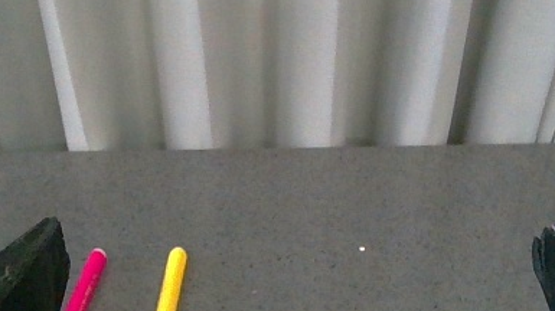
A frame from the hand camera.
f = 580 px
Operator: left/right distance from the fingertips to the pink pen located at 80,307
A rough figure will do. Use a full sentence.
Robot: The lateral shift required before the jaws line up with the pink pen located at 80,307 is 14 cm left.
Operator: Along the gripper's axis, how far is the pink pen located at 80,307 ahead of the jaws? A rough figure will do. Use a full sentence.
Robot: Ignoring sideways offset, the pink pen located at 80,307 is ahead of the fingertips along the approach axis by 23 cm.
Operator: What vertical jog, in the gripper frame, puts the fingertips in line with the pink pen located at 80,307? A rough figure will do. Use a full sentence.
Robot: In the gripper's frame, the pink pen located at 80,307 sits relative to its pointing line, up or down, at 29 cm down.
